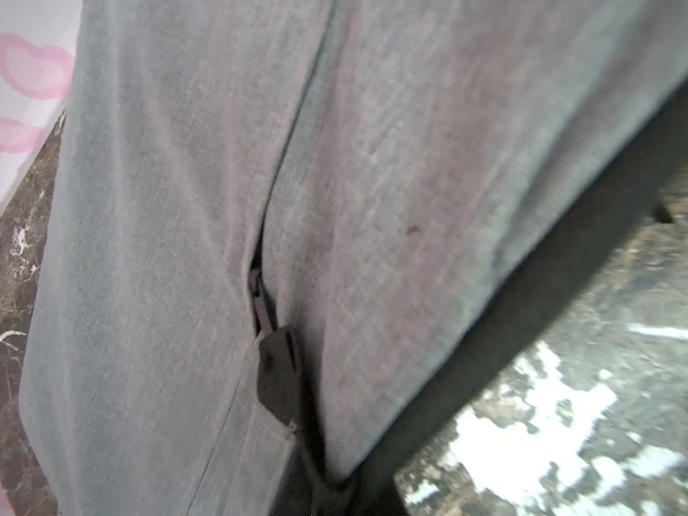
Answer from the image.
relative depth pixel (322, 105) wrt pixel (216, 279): -1.7 in
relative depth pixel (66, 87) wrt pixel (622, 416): 5.1 in
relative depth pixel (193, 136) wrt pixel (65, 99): -6.3 in
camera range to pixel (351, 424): 2.8 in
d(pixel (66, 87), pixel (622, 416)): 20.4 in
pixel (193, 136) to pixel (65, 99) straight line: 11.3 in
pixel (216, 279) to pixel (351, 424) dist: 3.5 in
